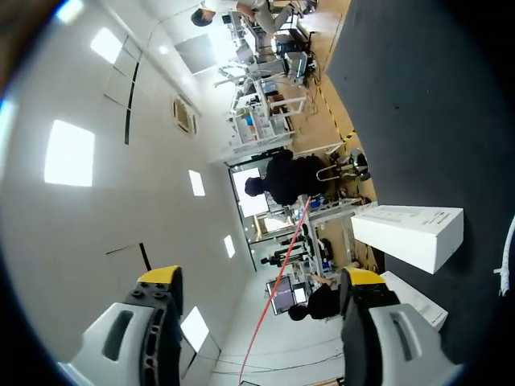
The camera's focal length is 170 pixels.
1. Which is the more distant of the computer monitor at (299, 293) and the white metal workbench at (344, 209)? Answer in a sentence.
Seen from the camera, of the computer monitor at (299, 293) and the white metal workbench at (344, 209) the further one is the computer monitor.
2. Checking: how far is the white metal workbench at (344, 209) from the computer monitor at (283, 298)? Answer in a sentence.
The estimated distance from the computer monitor at (283, 298) to the white metal workbench at (344, 209) is 157.2 cm.
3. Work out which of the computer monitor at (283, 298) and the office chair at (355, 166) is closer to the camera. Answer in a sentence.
The nearer to the camera, of the computer monitor at (283, 298) and the office chair at (355, 166), is the office chair.
